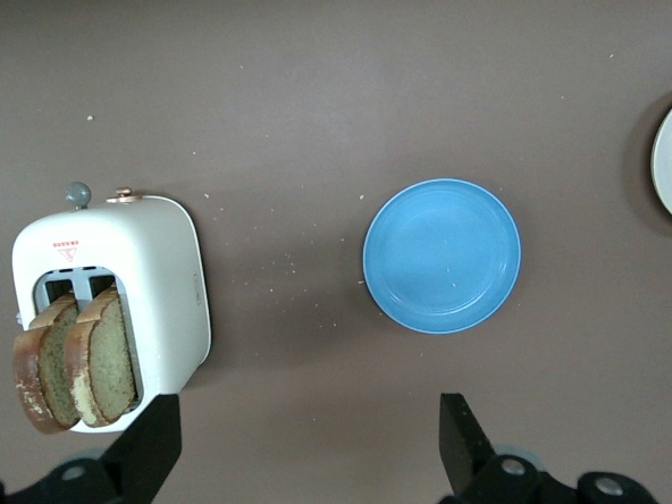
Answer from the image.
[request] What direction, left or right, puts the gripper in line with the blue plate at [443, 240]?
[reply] right
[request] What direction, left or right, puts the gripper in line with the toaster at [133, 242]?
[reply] left
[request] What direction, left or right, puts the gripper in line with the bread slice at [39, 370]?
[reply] left
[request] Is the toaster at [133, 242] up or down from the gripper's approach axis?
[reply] up
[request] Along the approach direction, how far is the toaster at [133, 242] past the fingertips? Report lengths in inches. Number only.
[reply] 9.7
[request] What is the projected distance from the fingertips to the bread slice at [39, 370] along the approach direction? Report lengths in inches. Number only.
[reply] 7.3
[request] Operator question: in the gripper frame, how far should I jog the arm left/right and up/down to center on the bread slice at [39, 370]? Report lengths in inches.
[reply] left 9.3, then down 2.5
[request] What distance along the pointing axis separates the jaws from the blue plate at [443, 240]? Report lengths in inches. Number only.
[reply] 15.9
